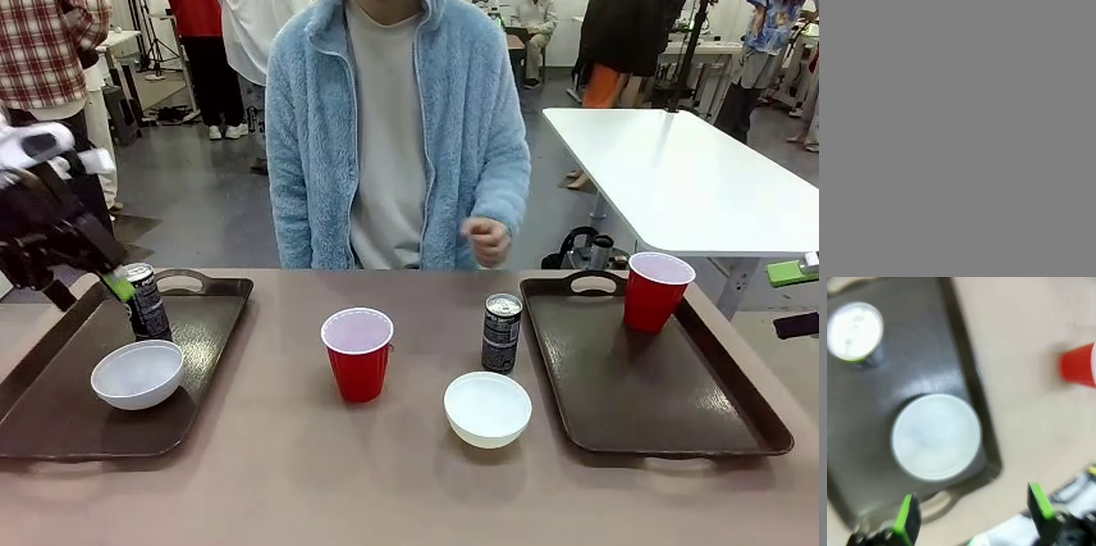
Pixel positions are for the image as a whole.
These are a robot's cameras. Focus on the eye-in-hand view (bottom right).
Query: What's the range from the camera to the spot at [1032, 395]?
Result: 37.8 cm
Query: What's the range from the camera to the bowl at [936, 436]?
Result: 29.7 cm
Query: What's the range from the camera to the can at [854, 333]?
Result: 13.1 cm
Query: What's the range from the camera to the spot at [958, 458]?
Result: 31.2 cm
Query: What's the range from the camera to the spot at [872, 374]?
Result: 25.8 cm
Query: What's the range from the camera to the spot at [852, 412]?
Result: 25.5 cm
